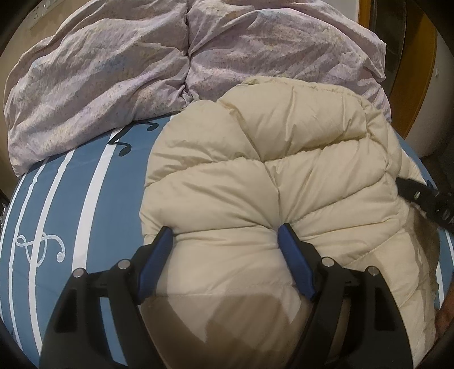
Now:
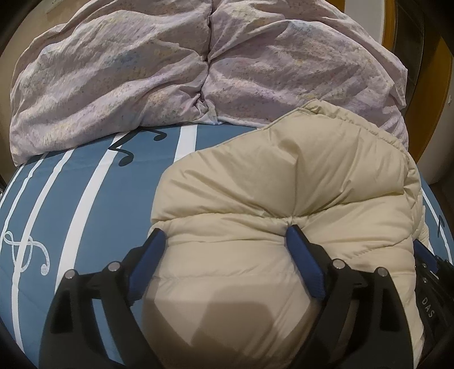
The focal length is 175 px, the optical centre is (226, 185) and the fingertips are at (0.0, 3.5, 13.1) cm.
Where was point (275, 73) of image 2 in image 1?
[249, 59]
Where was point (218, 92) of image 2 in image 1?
[200, 82]
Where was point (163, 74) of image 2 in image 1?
[150, 72]
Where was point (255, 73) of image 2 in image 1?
[231, 61]
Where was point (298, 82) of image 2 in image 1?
[271, 65]
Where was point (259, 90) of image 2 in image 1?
[236, 75]
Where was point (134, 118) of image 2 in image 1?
[128, 114]
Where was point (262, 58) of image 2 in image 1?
[236, 47]
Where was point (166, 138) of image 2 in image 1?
[158, 128]
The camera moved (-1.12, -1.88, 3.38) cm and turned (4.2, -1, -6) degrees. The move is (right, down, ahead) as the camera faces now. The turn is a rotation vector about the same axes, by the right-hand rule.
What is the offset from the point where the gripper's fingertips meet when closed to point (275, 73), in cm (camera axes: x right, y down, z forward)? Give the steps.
Match in image 1: (249, 59)
Lens distortion: too large to triangulate
Estimated depth ≈ 23.5 cm
Right of the camera ≈ 8.0 cm
Down from the camera ≈ -18.2 cm
From the fingertips = (right, down, depth) - fingertips = (8.0, -18.2, 23.5) - (0.0, 3.5, 13.1) = (8.0, -21.7, 10.4) cm
If I closed now, would that point be between the fingertips? no
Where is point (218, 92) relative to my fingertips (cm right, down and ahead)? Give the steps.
Match in image 1: (200, 82)
Lens distortion: too large to triangulate
Estimated depth ≈ 26.6 cm
Right of the camera ≈ -1.3 cm
Down from the camera ≈ -15.6 cm
From the fingertips = (right, down, depth) - fingertips = (-1.3, -15.6, 26.6) - (0.0, 3.5, 13.1) = (-1.3, -19.1, 13.5) cm
If I closed now, would that point be between the fingertips? no
